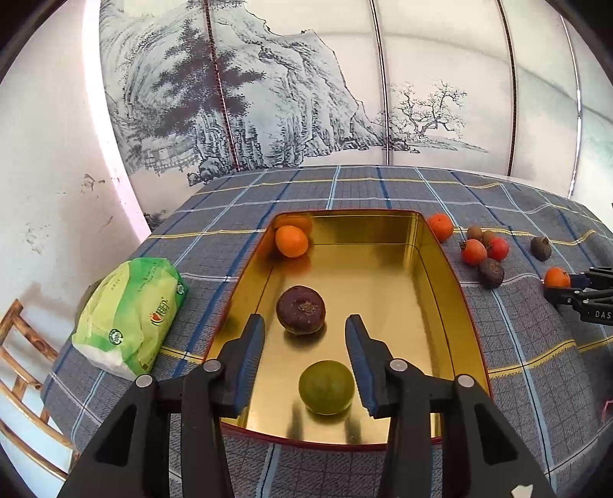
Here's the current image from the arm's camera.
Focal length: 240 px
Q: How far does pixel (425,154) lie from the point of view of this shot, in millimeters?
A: 643
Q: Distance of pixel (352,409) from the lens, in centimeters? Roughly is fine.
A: 14
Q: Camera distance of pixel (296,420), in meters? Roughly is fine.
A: 0.14
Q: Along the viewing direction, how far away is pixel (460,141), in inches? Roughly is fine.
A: 23
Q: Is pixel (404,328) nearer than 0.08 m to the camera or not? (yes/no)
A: No
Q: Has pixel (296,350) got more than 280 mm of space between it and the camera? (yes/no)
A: No
